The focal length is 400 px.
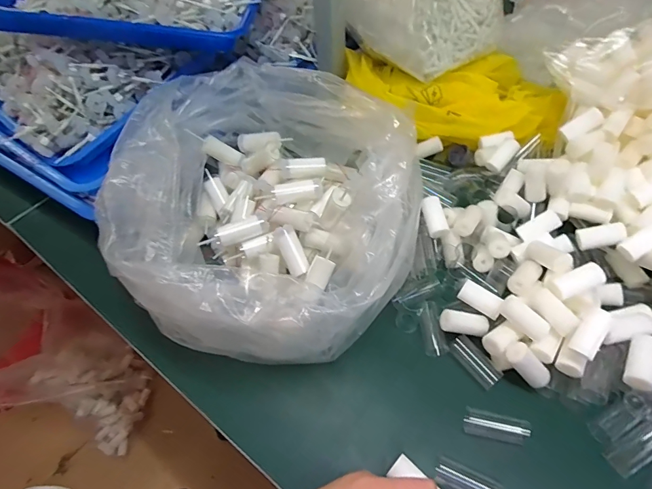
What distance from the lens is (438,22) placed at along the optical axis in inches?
18.89

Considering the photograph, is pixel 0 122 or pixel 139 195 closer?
pixel 139 195

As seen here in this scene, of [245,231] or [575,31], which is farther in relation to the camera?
[575,31]

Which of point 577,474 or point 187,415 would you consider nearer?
point 577,474

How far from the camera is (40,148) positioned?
0.491m

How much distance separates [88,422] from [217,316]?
3.350 ft

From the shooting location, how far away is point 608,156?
414mm

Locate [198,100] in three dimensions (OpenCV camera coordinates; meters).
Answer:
(-0.145, -0.164, 0.458)

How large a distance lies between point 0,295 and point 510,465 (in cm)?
121.6

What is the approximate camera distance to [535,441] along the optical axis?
32.1 cm

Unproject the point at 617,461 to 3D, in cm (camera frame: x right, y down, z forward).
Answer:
(23.0, 17.1, 30.5)

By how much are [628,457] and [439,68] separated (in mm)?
436

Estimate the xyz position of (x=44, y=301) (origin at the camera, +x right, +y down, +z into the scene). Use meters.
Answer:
(-0.722, 0.148, 1.045)

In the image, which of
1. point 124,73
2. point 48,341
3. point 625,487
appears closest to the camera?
point 625,487

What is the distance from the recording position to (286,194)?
401 mm

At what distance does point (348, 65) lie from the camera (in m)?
0.570

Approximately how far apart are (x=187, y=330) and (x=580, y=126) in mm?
457

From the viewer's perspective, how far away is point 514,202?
0.420m

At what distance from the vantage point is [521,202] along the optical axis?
42.6 cm

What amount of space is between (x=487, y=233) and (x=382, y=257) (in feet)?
0.479

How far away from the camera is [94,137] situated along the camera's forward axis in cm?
50.8

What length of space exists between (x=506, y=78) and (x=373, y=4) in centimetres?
20.5

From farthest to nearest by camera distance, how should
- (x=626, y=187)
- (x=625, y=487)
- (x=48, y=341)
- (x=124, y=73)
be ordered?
1. (x=48, y=341)
2. (x=124, y=73)
3. (x=626, y=187)
4. (x=625, y=487)
